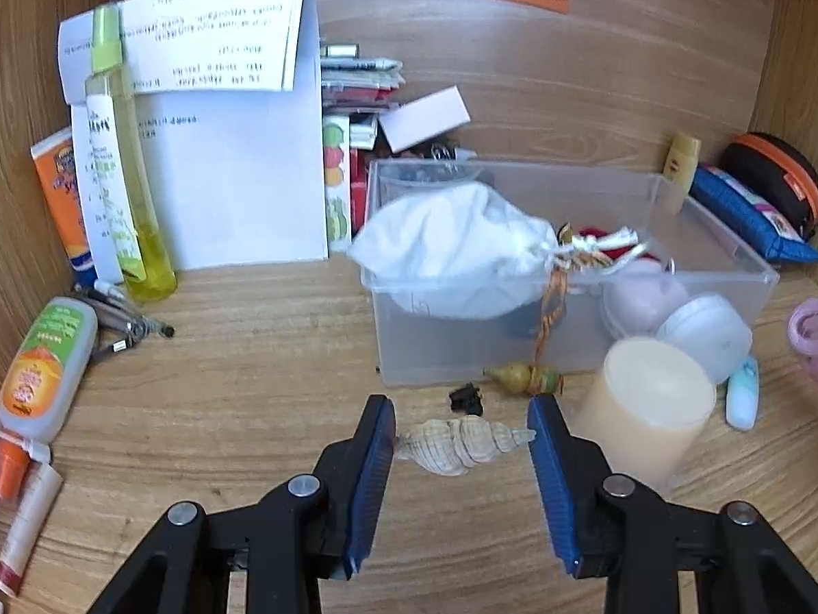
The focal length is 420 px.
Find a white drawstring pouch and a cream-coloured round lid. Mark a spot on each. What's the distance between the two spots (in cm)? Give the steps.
White drawstring pouch: pixel (457, 254), depth ≈ 18.8 cm
Cream-coloured round lid: pixel (652, 377), depth ≈ 15.8 cm
Gap across the image ≈ 9.5 cm
Depth gap = 18.8 - 15.8 = 3.0 cm
Total distance = sqrt(gap across the image^2 + depth gap^2) = sqrt(9.5^2 + 3.0^2) = 10.0 cm
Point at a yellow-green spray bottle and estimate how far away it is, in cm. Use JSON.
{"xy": [138, 269], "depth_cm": 23.6}
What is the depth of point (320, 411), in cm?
20.7
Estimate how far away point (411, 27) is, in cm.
33.4
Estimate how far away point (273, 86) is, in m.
0.19
